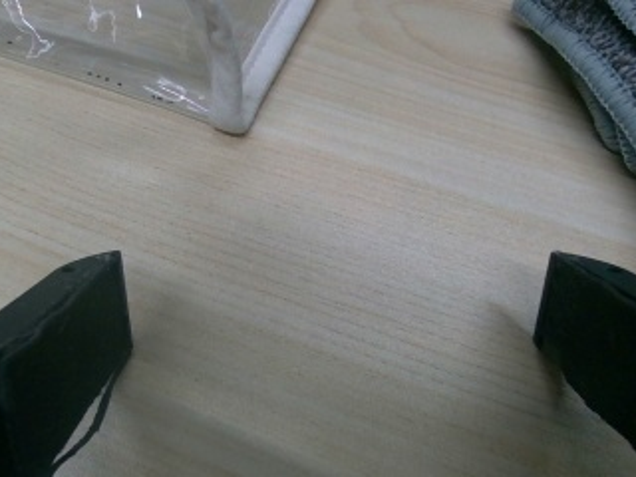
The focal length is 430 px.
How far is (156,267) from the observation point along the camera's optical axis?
103 mm

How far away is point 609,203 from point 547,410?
0.059 metres

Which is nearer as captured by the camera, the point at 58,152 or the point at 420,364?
the point at 420,364

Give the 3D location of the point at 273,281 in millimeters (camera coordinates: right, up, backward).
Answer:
(-11, -10, -103)

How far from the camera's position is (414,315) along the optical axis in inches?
3.99

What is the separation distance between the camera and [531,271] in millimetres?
108

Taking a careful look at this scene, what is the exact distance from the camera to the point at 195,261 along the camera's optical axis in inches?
4.12

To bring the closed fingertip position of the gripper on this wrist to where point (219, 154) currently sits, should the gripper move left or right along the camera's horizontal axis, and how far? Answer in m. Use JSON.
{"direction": "left", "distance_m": 0.030}

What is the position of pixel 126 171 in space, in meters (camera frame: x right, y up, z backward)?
(-0.053, 0.018, -0.116)

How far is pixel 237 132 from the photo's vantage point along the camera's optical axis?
0.402 ft

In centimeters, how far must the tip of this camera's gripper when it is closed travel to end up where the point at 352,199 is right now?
1.8

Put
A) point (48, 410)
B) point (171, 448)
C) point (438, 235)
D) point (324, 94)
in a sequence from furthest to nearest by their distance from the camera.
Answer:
point (324, 94) > point (438, 235) > point (171, 448) > point (48, 410)

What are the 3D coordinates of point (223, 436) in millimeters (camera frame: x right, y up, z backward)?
(-19, -40, -87)

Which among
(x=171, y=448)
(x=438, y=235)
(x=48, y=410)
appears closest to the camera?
(x=48, y=410)

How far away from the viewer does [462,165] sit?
122 mm

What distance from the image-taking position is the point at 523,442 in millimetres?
90

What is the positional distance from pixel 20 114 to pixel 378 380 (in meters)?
0.126

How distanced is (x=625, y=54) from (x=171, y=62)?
0.422ft

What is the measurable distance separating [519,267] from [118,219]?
0.102 metres

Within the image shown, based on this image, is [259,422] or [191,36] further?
[191,36]

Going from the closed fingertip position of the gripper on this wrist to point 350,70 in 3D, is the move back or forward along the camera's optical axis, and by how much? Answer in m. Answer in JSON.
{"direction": "forward", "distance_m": 0.025}

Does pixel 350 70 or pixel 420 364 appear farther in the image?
pixel 350 70

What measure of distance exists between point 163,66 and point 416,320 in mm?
108

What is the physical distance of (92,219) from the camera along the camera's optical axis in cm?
10.9

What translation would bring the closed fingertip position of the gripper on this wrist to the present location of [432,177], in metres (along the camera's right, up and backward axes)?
(0.029, 0.023, -0.007)

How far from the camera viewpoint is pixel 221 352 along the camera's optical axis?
95 millimetres

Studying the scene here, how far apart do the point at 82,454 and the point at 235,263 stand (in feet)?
0.167
